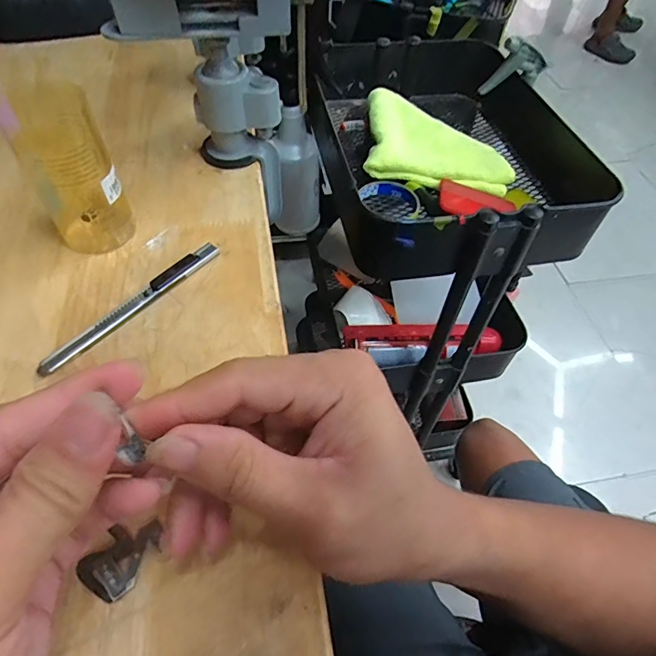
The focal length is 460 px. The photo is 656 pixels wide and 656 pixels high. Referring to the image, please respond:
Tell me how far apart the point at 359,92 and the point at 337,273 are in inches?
12.17

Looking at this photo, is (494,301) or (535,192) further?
(535,192)

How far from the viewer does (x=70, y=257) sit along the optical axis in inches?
12.67

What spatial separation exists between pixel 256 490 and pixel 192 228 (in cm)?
24.1

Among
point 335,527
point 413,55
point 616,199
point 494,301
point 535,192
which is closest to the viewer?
point 335,527

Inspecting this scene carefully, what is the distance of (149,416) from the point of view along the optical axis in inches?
6.50

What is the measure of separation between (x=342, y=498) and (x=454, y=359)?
55.4 centimetres

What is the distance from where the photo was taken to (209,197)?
14.44 inches

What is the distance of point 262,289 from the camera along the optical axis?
31.1cm

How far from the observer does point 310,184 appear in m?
0.764

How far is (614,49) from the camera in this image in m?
2.208

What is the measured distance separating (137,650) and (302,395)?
0.442 ft

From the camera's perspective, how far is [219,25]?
0.314m

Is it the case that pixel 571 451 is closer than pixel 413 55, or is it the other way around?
pixel 413 55

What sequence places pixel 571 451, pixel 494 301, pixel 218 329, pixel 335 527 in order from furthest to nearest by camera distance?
pixel 571 451 > pixel 494 301 > pixel 218 329 > pixel 335 527

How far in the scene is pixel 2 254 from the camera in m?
0.323

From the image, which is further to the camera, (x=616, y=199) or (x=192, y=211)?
(x=616, y=199)

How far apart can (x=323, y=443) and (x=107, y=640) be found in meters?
0.131

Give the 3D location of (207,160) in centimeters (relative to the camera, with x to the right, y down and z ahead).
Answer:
(-10.3, -14.3, 39.2)

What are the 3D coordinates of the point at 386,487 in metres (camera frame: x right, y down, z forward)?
(0.022, 0.059, 0.169)

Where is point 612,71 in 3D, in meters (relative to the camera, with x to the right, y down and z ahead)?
(1.299, -1.167, 2.104)

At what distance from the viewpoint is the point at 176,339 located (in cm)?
28.6

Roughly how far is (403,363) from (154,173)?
0.476 metres
